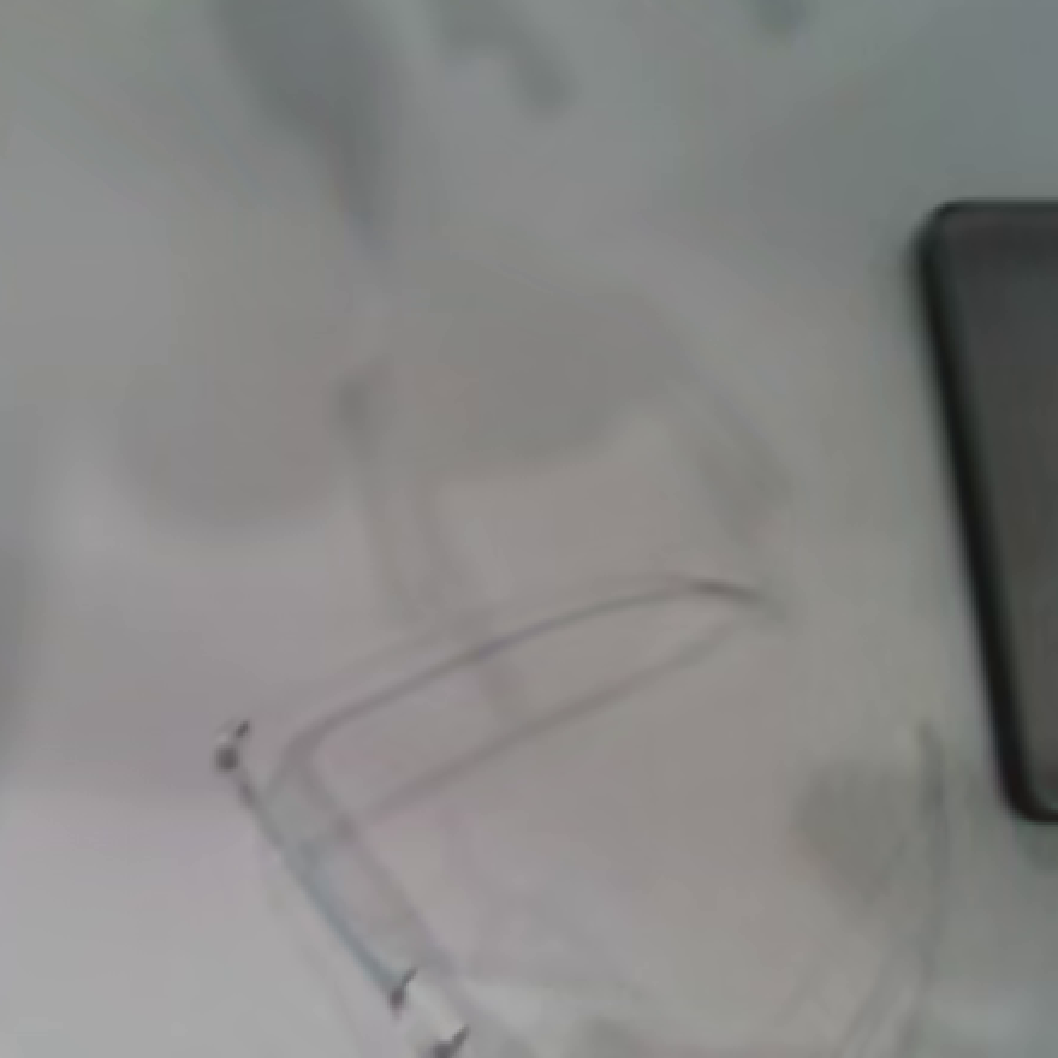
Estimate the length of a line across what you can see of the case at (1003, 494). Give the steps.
Actual size ~ 15.8 cm
Opposite edges: (1003, 200), (1003, 789)
Apparent size = 789 - 200 = 589 px
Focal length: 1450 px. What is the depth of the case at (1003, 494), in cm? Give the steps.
Distance from the camera = focal length * actual size / apparent size = 1450 * 15.8 / 589 = 38.9 cm
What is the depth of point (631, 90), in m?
0.416
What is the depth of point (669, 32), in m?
0.420
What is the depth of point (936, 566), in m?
0.383
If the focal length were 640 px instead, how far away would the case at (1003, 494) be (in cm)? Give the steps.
Distance from the camera = focal length * actual size / apparent size = 640 * 15.8 / 589 = 17.2 cm
